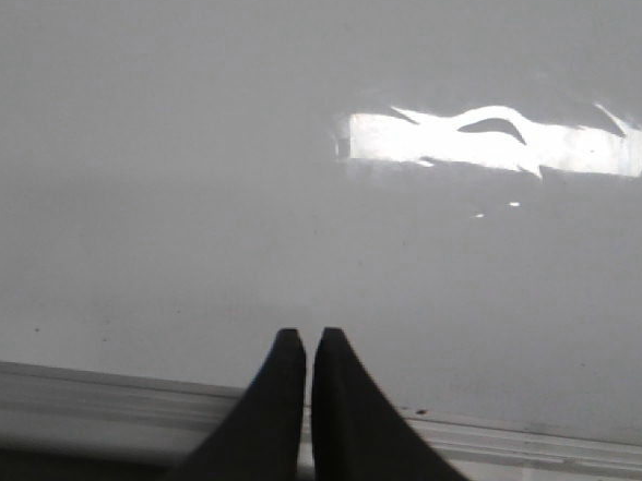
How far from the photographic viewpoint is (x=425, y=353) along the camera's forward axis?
0.156 meters

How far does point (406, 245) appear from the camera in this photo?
160 millimetres

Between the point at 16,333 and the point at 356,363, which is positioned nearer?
the point at 356,363

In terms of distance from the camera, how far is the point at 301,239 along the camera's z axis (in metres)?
0.159

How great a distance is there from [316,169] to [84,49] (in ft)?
0.262

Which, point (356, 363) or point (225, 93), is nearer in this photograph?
point (356, 363)

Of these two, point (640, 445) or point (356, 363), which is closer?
point (356, 363)

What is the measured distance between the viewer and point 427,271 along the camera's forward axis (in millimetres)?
159

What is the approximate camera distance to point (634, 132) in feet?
0.567

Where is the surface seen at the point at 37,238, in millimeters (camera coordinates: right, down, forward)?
(-82, -1, 157)

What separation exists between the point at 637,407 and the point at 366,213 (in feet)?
0.310

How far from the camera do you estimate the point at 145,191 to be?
0.159m

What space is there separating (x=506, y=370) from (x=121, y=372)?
4.28 inches

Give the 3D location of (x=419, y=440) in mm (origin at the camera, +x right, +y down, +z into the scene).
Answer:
(14, 27, 76)

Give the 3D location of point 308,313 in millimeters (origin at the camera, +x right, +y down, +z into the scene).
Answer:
(-4, 21, 155)

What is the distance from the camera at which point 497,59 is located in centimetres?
17.3

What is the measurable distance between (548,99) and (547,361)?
0.081 meters

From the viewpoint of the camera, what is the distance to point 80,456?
0.455 feet

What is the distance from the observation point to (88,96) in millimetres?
161

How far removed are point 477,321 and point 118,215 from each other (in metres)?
0.109

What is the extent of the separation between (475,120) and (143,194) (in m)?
0.105
